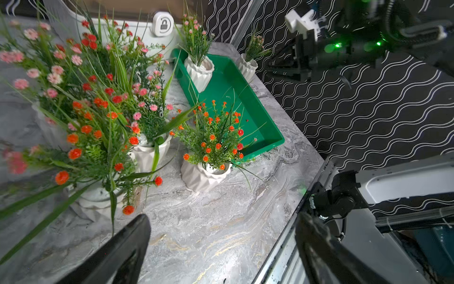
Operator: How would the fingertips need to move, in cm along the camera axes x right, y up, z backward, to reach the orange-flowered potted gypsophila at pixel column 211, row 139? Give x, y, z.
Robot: (-1.9, 4.4, -14.9)
